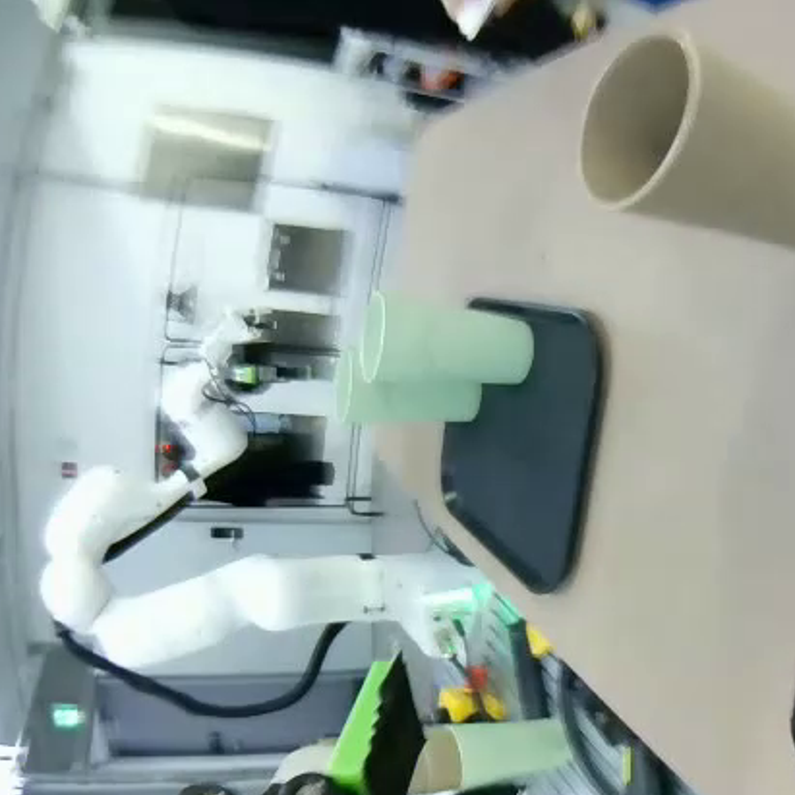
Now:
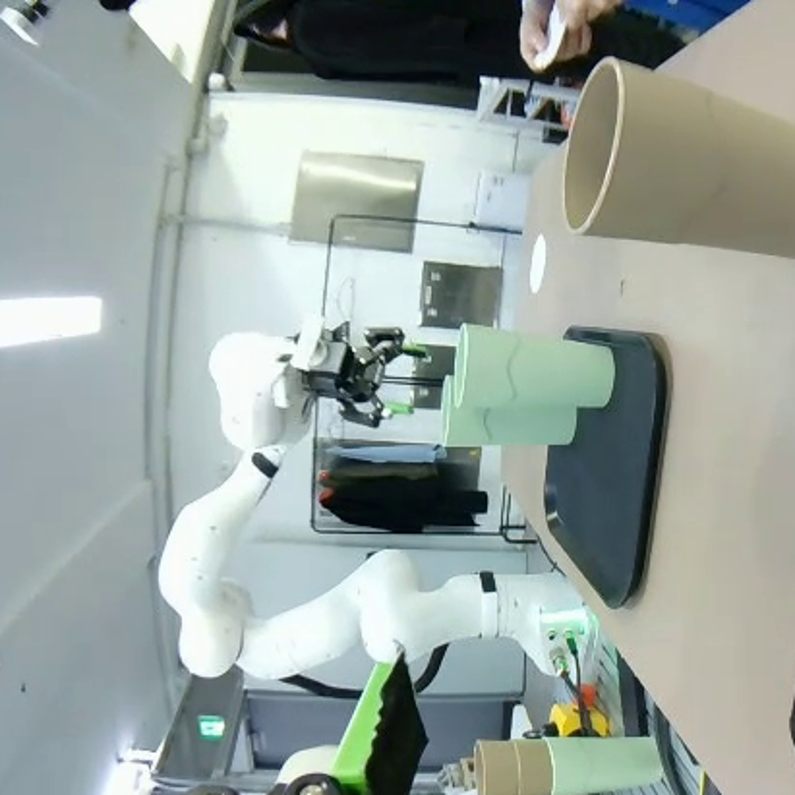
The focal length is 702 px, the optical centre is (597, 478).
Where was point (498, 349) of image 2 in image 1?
[415, 321]
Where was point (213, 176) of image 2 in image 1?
[59, 128]
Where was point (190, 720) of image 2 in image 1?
[44, 711]
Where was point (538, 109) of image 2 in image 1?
[402, 72]
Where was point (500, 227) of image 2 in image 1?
[353, 189]
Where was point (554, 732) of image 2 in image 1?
[446, 717]
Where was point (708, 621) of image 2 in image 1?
[662, 610]
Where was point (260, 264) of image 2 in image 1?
[106, 222]
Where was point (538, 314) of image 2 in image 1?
[430, 283]
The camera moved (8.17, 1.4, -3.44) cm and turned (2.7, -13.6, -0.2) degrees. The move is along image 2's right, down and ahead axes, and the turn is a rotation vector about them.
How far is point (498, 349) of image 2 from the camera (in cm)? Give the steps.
Same point in image 1: (415, 321)
Lens distortion: too large to triangulate
Depth by eye ≈ 67.2 cm
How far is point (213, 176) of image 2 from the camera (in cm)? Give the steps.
Same point in image 1: (59, 128)
Lens distortion: too large to triangulate
Depth by eye ≈ 367.4 cm
